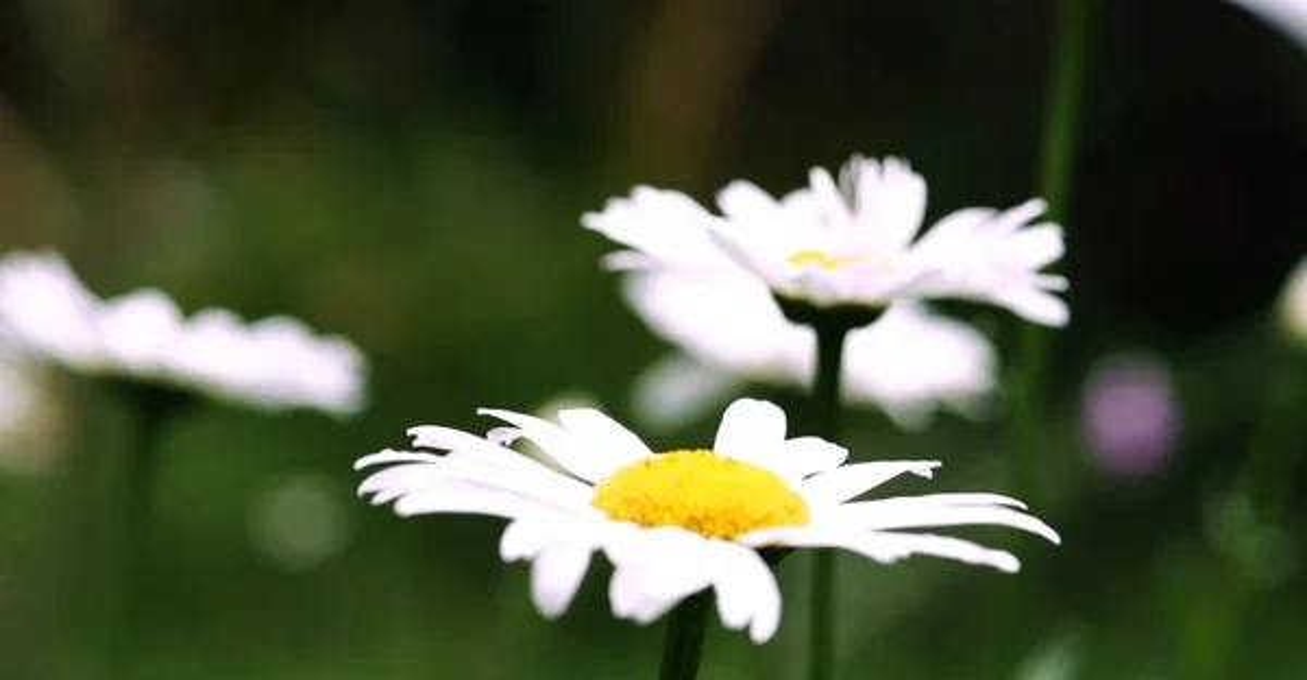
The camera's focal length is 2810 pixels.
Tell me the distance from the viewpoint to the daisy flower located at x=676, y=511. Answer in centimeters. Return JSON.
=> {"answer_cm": 21.1}
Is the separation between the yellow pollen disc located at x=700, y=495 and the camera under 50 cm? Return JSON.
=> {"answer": true}
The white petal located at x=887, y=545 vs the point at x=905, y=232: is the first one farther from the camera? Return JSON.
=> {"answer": false}
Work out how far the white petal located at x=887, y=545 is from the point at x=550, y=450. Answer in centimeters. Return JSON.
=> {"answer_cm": 4.2}
